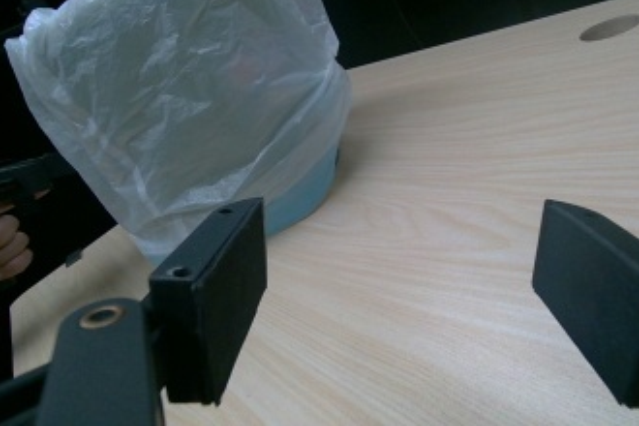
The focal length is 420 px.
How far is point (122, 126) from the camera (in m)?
0.293
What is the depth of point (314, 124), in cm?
32.4
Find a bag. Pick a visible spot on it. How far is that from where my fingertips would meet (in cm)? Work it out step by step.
Where the fingertips would meet: pixel (392, 218), depth ≈ 11.2 cm
Bag: pixel (190, 97), depth ≈ 29.1 cm
Forward = object depth − fingertip depth = 29.1 − 11.2 = 17.9 cm
Right of the fingertips ≈ -12.6 cm
Down from the fingertips ≈ -7.3 cm
Distance = √(forward² + right² + down²) = √(17.9² + (-12.6)² + (-7.3)²) = 23.1 cm
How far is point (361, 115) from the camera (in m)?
0.508
